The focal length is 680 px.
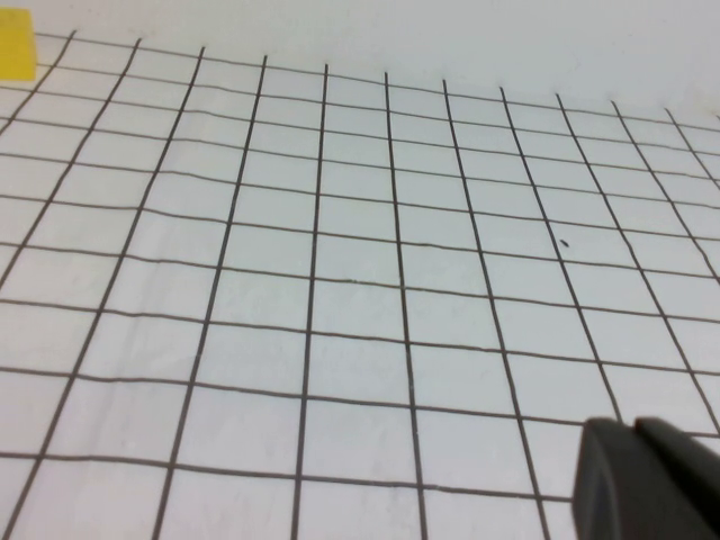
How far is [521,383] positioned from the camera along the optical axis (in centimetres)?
35.2

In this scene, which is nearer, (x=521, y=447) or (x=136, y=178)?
(x=521, y=447)

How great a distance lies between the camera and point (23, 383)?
302 mm

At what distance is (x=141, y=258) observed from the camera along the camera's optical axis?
0.370 meters

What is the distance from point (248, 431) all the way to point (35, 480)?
0.086 m

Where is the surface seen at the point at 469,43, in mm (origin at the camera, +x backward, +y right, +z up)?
(-566, 98, 195)

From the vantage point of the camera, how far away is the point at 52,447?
0.282 metres

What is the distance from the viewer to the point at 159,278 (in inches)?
14.20

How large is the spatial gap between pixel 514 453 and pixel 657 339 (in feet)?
0.442

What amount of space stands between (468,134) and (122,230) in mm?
274

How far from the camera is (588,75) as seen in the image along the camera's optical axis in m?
0.593

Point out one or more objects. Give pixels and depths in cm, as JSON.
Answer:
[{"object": "yellow block", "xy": [17, 43], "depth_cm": 46.8}]

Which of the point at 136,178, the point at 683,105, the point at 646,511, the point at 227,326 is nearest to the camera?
the point at 646,511

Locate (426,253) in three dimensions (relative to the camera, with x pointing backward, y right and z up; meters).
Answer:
(-0.413, 0.046, 0.015)

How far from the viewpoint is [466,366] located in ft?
1.160

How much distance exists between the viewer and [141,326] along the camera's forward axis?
33.5cm

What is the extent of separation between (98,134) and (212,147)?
72 millimetres

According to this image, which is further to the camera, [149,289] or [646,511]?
[149,289]
